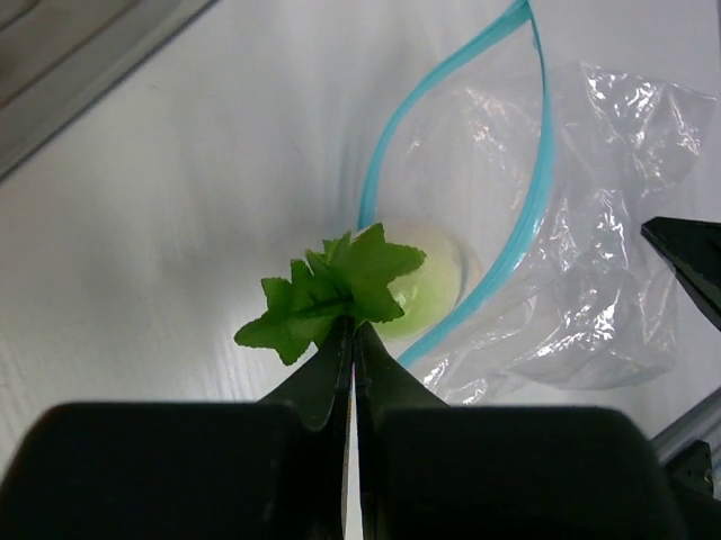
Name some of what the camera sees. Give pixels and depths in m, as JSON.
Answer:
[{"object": "pale white-green toy vegetable", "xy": [437, 287], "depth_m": 0.277}, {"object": "strip", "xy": [528, 214], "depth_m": 0.333}]

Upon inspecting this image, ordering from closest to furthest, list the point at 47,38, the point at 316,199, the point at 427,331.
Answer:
the point at 47,38 < the point at 316,199 < the point at 427,331

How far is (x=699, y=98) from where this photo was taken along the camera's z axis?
465mm

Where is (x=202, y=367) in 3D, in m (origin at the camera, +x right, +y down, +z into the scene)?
(-0.080, 0.047, 0.219)

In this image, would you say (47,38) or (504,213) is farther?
(504,213)

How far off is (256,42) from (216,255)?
115 mm

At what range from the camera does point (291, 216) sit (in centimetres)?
24.1

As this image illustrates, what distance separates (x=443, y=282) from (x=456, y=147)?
0.094 m

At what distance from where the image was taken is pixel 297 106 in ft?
0.794

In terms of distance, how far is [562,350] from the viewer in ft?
1.137

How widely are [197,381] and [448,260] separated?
16.7cm

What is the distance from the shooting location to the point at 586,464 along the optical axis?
1.23 inches

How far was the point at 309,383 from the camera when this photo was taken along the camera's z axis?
8.9 centimetres

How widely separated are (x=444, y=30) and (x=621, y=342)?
304mm

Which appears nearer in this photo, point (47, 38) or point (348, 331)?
point (348, 331)

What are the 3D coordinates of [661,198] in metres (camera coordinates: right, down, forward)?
(0.295, -0.075, 0.428)

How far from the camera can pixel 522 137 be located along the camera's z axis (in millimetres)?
329

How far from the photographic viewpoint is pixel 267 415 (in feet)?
0.110
